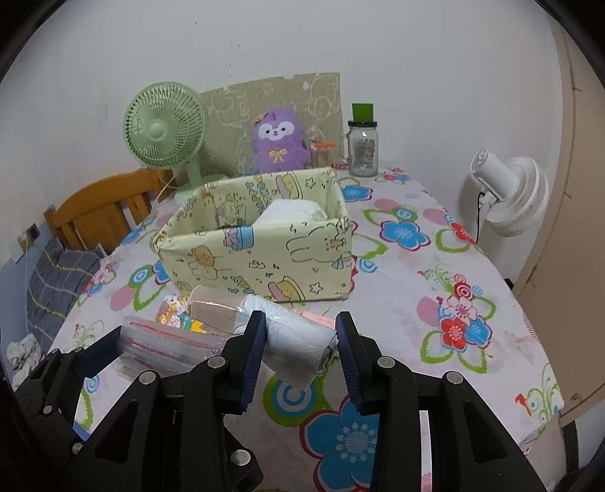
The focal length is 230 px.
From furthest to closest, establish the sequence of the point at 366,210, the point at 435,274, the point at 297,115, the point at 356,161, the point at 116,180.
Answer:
the point at 116,180 → the point at 297,115 → the point at 356,161 → the point at 366,210 → the point at 435,274

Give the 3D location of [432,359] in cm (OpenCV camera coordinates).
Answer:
(12.1, 9.2, 17.4)

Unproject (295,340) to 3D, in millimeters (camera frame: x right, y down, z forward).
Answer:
(-2, 40, 111)

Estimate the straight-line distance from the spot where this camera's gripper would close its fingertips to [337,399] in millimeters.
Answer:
88

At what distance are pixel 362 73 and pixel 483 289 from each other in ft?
1.992

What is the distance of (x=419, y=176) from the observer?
0.658 m

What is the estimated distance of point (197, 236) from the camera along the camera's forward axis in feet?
0.632

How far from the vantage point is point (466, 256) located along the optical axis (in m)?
0.274

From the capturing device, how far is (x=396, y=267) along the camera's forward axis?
0.900 feet

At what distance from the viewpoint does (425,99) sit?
1.640 feet

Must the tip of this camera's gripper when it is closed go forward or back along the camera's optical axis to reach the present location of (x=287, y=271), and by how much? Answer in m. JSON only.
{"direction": "forward", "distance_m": 0.087}

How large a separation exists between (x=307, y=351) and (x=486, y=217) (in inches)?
29.73

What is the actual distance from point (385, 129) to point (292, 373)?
68.4 centimetres

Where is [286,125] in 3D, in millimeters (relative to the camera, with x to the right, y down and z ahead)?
(-36, -334, 517)

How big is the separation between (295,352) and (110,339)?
0.131 metres

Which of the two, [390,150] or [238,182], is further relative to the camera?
[390,150]

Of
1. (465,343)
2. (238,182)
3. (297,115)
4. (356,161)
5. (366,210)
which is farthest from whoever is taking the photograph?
(297,115)

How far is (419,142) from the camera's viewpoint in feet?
1.931

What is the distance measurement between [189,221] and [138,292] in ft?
0.478

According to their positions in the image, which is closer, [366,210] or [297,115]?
[366,210]

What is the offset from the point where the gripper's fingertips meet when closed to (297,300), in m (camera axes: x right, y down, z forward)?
(-0.005, 0.006, 0.113)

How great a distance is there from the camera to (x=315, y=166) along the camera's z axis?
58.4 cm

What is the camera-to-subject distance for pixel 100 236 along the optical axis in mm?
754

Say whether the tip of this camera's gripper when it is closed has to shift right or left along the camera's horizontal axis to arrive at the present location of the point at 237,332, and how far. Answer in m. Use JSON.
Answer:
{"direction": "left", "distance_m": 0.037}

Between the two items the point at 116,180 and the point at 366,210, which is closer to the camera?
the point at 366,210

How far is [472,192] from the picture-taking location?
2.191ft

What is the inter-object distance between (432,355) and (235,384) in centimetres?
18.5
